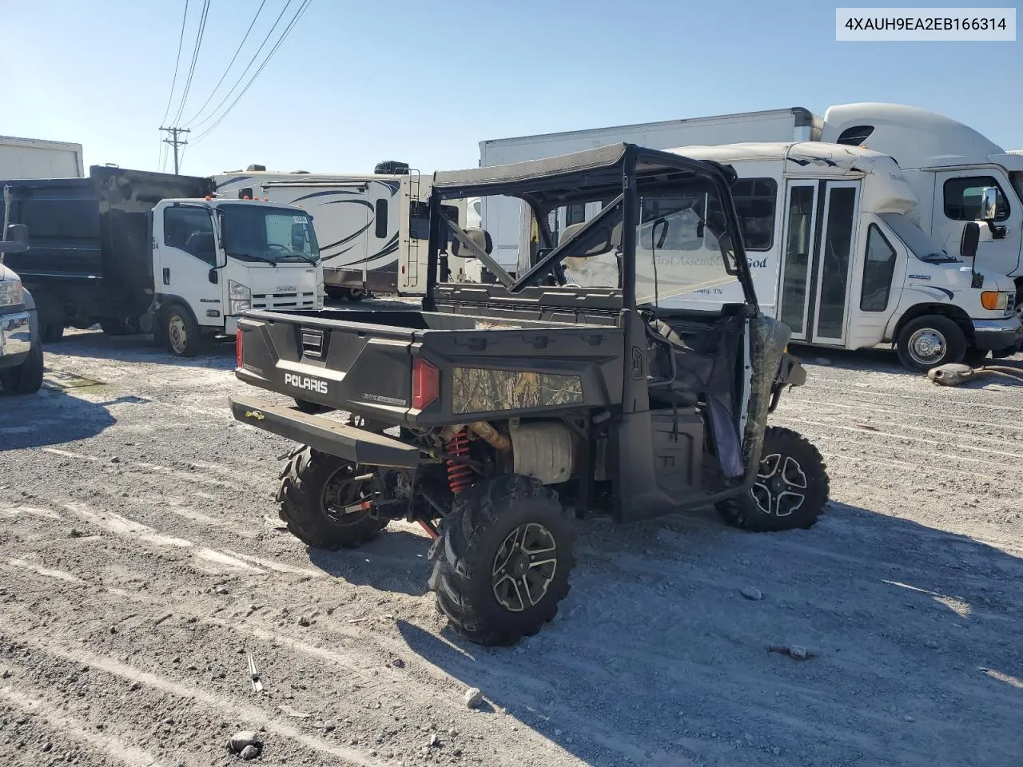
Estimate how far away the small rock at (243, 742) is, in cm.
270.9
